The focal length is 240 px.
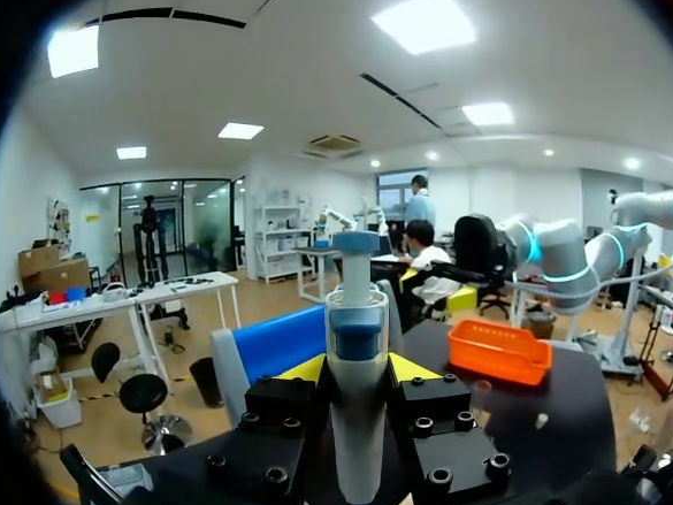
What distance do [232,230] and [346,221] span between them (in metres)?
3.775

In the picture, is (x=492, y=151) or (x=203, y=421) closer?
(x=203, y=421)

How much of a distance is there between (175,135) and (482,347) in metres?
4.249

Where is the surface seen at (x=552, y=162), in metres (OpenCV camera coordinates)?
(4.231, -1.893, 3.178)

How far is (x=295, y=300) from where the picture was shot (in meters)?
3.537

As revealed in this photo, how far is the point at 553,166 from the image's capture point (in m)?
3.263

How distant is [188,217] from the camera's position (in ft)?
16.043

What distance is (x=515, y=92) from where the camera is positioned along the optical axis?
167.8 centimetres

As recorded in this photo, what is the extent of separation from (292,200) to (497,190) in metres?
4.333

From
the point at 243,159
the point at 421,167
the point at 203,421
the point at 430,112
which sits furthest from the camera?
the point at 421,167

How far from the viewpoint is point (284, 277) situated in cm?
490.5

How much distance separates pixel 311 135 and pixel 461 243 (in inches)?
154.62

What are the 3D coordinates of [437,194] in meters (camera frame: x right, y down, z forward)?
(2.370, -1.389, 5.328)

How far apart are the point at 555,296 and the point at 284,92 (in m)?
2.895

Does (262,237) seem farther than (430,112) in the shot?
Yes

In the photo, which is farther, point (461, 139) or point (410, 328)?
point (461, 139)

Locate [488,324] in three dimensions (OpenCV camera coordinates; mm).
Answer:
(445, 211, 596)

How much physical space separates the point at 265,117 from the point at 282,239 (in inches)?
96.28

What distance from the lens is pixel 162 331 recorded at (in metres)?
2.266

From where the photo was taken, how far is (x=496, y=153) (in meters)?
3.598

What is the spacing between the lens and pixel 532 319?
5.419ft

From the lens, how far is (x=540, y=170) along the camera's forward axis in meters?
3.514

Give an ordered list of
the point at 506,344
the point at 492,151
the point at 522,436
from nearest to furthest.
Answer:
the point at 522,436 < the point at 506,344 < the point at 492,151
